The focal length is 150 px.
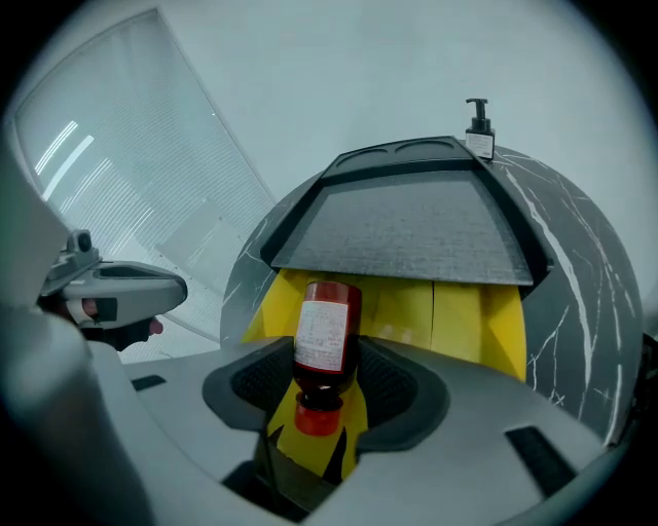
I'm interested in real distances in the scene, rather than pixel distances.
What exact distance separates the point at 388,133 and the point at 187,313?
1.338 metres

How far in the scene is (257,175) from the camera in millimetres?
954

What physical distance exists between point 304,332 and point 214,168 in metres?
1.103

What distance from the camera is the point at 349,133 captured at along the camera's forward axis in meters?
0.595

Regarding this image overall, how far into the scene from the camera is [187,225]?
63.5 centimetres

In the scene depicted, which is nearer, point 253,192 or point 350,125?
point 350,125

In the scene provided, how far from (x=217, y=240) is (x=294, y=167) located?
63.1 centimetres

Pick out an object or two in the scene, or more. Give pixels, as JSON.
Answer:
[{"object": "pump bottle", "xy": [479, 133]}, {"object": "black marble counter", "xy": [576, 276]}, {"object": "dark box", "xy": [299, 222]}, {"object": "grey panel", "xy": [411, 237]}]

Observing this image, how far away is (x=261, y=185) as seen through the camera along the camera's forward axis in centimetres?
100.0

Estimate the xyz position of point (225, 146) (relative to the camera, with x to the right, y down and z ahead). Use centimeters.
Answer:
(-64.1, -71.2, 72.5)

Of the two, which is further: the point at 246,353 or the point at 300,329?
the point at 300,329

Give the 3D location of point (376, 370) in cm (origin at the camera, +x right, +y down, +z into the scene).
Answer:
(2.5, 5.7, 7.0)

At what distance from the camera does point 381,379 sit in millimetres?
66

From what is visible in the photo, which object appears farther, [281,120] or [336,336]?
[281,120]

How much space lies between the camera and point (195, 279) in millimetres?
702

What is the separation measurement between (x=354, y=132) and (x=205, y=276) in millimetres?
1078

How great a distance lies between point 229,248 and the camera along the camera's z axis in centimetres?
84.7

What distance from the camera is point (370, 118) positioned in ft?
1.639
